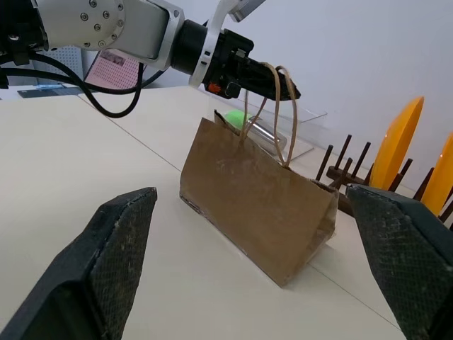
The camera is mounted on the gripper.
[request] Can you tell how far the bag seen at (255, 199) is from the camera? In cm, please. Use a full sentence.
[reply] From the lens, the bag seen at (255, 199) is about 31.3 centimeters away.
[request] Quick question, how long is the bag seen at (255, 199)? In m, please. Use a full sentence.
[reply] The object referred to as the bag seen at (255, 199) is roughly 0.198 meters long.
